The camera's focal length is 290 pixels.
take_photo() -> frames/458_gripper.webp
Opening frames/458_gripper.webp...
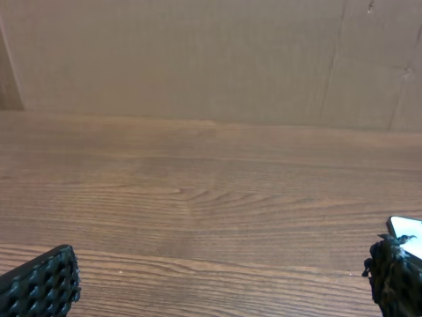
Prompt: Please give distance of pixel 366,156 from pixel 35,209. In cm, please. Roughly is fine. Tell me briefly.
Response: 52 cm

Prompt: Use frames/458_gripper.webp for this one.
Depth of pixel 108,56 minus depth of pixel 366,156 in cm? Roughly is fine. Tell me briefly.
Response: About 10 cm further away.

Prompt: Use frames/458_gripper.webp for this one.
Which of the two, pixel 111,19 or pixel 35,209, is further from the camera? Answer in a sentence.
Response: That's pixel 111,19.

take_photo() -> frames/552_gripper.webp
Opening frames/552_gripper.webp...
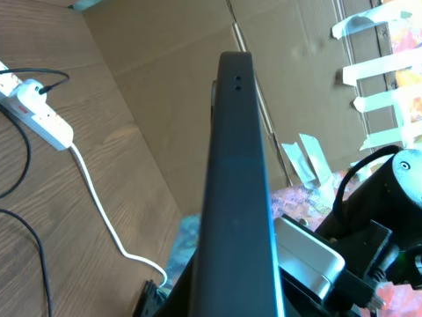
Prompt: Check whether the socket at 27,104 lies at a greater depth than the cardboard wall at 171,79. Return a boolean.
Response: False

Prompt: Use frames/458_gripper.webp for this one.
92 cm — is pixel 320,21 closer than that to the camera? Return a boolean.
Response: True

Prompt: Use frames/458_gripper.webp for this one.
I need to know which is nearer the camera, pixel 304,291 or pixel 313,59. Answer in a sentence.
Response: I'd say pixel 304,291.

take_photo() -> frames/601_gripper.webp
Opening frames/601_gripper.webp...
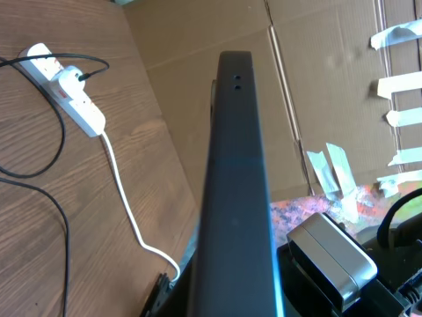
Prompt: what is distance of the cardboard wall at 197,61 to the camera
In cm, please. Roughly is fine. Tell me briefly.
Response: 95 cm from the camera.

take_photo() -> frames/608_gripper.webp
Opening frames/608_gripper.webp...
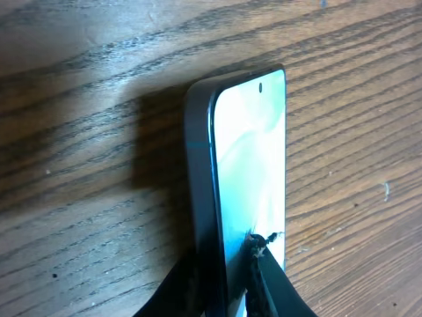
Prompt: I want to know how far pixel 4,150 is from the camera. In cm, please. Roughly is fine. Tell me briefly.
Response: Around 9 cm.

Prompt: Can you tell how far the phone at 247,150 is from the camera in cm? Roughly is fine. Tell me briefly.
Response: Roughly 9 cm.

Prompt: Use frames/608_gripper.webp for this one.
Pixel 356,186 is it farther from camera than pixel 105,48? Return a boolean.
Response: True

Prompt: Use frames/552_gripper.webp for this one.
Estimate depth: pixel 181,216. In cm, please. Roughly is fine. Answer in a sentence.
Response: Pixel 181,216 sits about 113 cm away.

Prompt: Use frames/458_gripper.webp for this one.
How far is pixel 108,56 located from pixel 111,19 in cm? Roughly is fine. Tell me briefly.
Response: ~7 cm

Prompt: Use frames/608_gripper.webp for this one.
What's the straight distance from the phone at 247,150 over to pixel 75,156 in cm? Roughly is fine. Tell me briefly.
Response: About 6 cm apart.

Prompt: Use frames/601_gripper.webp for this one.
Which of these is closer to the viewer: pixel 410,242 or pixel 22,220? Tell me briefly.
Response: Pixel 410,242, I think.

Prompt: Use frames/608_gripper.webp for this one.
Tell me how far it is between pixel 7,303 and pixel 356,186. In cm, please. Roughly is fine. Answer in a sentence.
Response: The distance is about 19 cm.

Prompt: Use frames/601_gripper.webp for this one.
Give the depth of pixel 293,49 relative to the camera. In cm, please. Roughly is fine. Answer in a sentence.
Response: It's about 88 cm away.

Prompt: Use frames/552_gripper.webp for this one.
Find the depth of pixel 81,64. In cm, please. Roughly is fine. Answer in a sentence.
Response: I'd say 81 cm.

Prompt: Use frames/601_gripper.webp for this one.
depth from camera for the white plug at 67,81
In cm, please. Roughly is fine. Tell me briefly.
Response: Looks like 53 cm.

